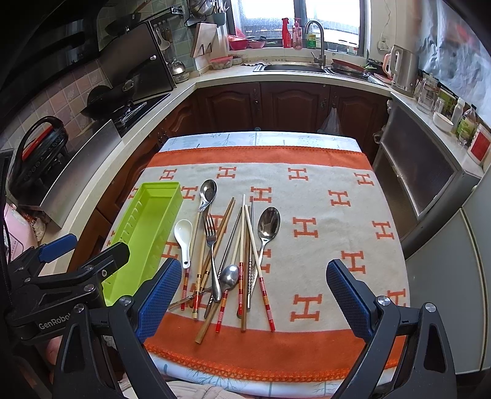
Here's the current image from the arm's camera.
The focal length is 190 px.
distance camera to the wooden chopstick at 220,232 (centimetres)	35.8
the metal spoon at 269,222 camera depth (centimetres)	34.5
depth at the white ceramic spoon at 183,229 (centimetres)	36.9
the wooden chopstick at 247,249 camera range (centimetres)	33.1
